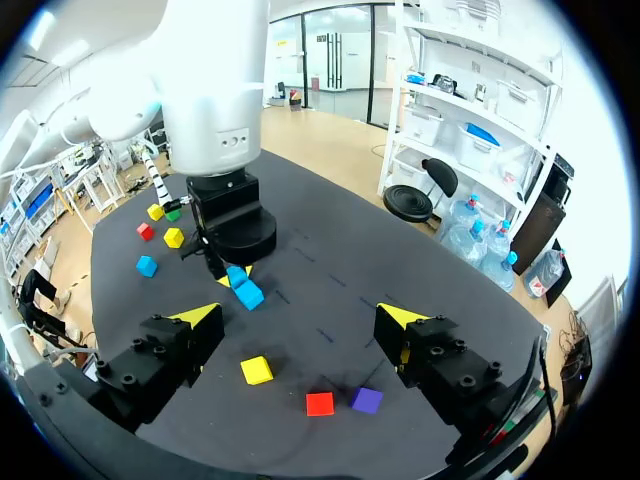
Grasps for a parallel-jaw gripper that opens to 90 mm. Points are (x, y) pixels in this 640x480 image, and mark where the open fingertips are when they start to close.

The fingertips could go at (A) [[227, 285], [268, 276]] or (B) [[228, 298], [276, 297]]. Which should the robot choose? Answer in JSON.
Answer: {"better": "B", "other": "slips"}

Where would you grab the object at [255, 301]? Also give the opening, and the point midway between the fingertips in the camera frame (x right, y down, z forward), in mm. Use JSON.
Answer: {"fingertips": [[237, 308], [264, 288]], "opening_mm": 54, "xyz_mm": [-85, 102, 311]}

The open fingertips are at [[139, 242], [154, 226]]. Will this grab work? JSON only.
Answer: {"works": true}

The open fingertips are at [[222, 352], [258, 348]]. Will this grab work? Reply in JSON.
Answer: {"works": false, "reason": "misses"}

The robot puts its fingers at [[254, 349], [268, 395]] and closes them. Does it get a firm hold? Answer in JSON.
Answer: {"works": true}

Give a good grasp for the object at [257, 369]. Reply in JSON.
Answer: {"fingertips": [[241, 377], [278, 366]]}

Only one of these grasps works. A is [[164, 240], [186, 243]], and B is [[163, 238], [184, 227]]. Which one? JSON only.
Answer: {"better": "A", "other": "slips"}

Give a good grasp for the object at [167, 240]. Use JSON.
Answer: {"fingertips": [[165, 246], [186, 235]]}

